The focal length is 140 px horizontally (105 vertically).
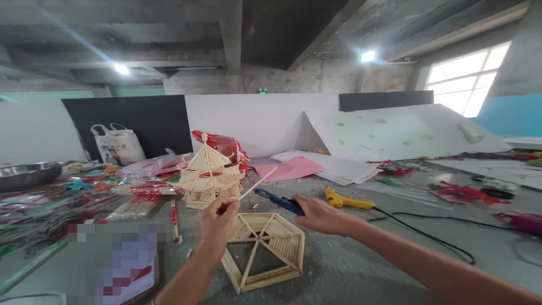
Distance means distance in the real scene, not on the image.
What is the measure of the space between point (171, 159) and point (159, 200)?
438 millimetres

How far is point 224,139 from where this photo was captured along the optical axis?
32.76 inches

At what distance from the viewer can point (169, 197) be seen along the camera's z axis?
0.454 metres

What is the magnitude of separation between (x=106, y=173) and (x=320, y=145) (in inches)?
51.54

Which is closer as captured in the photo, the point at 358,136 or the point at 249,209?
the point at 249,209

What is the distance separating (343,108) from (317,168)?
0.809m

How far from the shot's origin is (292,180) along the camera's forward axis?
0.633 m

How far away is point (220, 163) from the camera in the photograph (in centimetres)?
41.1

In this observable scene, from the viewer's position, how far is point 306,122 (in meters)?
1.089

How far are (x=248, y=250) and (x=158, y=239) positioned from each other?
21.2 centimetres

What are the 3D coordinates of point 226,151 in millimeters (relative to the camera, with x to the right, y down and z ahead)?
(-241, -10, 724)

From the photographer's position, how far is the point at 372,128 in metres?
1.107

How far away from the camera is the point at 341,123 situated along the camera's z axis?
1.085 m

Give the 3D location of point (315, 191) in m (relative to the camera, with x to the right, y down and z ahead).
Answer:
(0.156, 0.183, 0.543)

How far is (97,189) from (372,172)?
121.5 cm

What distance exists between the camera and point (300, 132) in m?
1.120

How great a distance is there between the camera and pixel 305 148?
3.666 feet

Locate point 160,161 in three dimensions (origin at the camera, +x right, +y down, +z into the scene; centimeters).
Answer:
(-59.7, 6.3, 68.1)

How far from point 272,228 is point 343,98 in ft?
4.113
